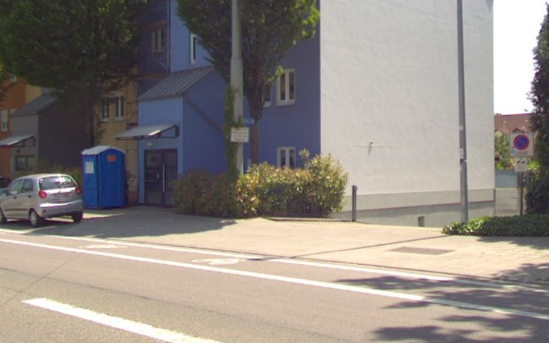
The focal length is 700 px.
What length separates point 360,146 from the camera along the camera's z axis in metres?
25.1

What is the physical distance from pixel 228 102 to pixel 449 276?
17.1 meters

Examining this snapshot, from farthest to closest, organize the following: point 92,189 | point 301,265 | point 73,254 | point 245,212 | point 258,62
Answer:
point 92,189 > point 258,62 > point 245,212 > point 73,254 > point 301,265

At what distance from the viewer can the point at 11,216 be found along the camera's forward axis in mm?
22477

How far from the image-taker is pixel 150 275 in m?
10.3

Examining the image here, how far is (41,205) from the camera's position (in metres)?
21.3

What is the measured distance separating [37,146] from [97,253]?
21.0 meters

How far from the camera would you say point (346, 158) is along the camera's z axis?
2456cm

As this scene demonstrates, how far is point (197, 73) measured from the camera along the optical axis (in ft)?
87.7

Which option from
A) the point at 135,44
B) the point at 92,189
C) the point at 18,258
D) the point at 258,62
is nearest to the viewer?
the point at 18,258

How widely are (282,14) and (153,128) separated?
8.17m

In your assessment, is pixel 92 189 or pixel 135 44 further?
pixel 135 44

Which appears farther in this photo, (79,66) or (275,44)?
(79,66)

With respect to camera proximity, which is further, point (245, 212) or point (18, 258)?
point (245, 212)

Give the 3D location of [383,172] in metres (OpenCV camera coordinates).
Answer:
(4.05, 0.03, 25.89)

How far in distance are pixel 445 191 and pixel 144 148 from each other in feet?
39.9

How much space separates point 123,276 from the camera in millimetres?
10149

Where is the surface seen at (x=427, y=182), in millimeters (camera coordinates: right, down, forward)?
(6181, 412, 27874)

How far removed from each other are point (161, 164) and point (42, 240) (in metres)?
8.43

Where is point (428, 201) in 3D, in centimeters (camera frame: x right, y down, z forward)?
(619, 118, 2787)

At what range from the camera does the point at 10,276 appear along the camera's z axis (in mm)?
10083

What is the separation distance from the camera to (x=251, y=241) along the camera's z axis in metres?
16.3

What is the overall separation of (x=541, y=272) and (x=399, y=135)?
1659 cm
